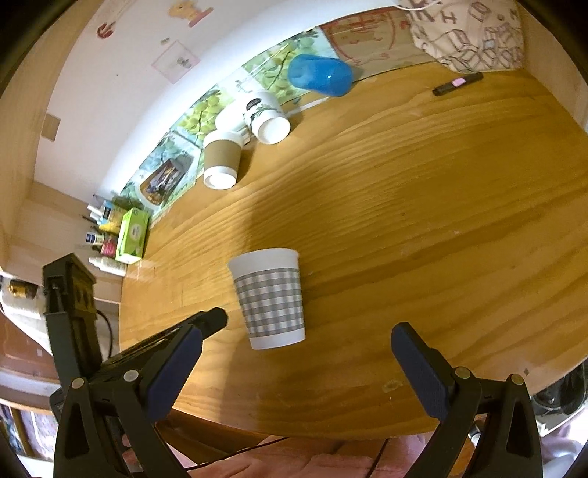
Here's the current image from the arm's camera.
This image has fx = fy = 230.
Prompt: From where this photo was taken, how far away is the point at (351,303)? Roughly is fine. Spell it out.
Response: Twenty-one centimetres

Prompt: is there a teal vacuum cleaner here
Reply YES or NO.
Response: NO

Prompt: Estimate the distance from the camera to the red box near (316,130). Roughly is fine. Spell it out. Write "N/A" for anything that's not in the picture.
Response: N/A

Prompt: Give the depth of the wooden table near (404,205) relative to the camera. Roughly is fine. Spell it out. Write "N/A" for anything that's not in the picture.
Response: Twenty centimetres

Prompt: does the point at (325,99) sit closer to the lens than the point at (398,161) does
Reply YES or NO.
Response: NO

